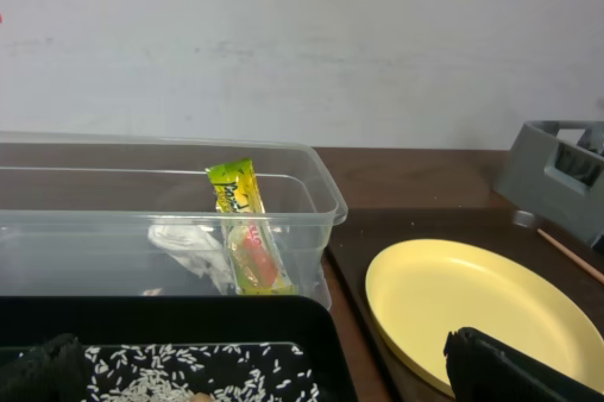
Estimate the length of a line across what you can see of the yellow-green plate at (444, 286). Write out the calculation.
Physical size ~ 17.7 cm
Opposite edges: (376, 318), (585, 315)
Size in pixels = sqrt((585 - 376)**2 + (318 - 315)**2) = 209 px
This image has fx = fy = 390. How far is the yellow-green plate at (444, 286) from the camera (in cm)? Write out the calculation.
Depth = focal length * physical size / size in pixels = 390 * 17.7 / 209 = 33.0 cm
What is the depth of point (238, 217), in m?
0.255
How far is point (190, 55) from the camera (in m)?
0.530
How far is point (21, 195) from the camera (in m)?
0.359
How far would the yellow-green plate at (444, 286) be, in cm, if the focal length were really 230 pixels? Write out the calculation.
Depth = focal length * physical size / size in pixels = 230 * 17.7 / 209 = 19.5 cm
